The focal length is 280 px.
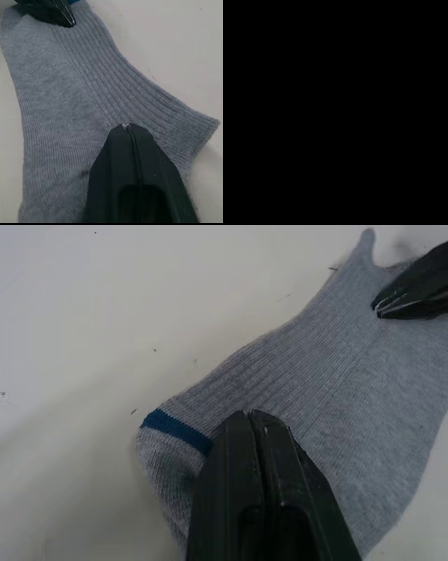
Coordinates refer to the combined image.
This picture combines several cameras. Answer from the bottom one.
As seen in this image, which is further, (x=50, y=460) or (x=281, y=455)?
(x=50, y=460)

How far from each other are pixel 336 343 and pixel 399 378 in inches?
1.30

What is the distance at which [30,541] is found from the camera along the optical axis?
3.37 inches

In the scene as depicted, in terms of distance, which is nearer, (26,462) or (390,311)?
(26,462)

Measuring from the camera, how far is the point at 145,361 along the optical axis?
11.8cm

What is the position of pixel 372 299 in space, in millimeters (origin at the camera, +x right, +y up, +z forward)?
(78, 49, 144)

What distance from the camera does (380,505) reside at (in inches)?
3.61

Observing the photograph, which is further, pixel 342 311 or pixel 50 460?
pixel 342 311

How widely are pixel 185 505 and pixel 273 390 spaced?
1.98 inches

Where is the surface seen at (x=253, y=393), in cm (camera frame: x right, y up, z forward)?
(1.1, 0.0, 10.0)

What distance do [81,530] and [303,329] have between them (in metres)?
0.11

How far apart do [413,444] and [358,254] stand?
110 millimetres

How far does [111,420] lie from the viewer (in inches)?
4.08

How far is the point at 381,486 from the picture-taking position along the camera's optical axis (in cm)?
9.5

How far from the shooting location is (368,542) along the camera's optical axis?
0.09 metres

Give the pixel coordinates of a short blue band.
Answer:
(175, 429)

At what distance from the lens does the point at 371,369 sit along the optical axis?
0.12m

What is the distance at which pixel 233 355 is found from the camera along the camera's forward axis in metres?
0.11
